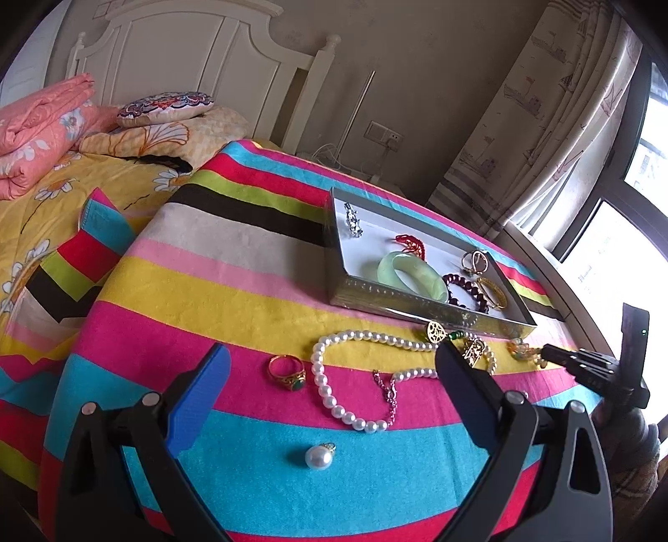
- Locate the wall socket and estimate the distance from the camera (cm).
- 384,134, 103 cm
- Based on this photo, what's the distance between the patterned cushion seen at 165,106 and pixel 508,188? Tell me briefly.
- approx 120 cm
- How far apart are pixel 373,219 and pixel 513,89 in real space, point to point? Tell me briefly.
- roughly 100 cm
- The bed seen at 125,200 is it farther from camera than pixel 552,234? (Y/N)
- N
